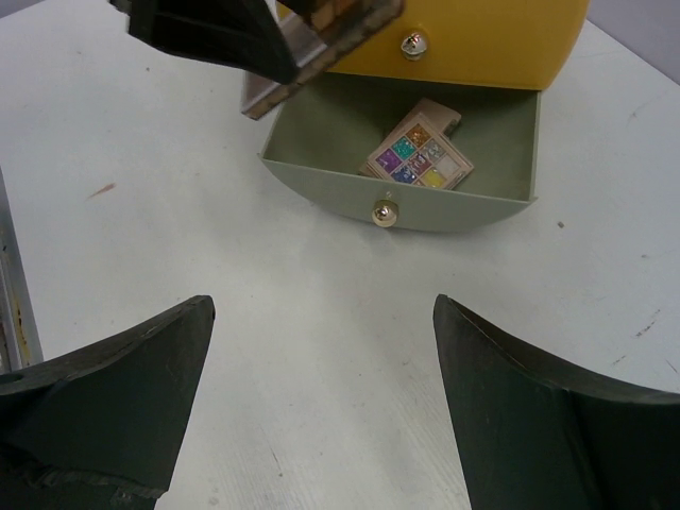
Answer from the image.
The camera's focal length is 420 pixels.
For alignment with the colourful square palette located at (417, 156), the direction of travel is right.
Along where the gripper points, the separation between its tips and the drawer located at (326, 130) is 10.6 inches.
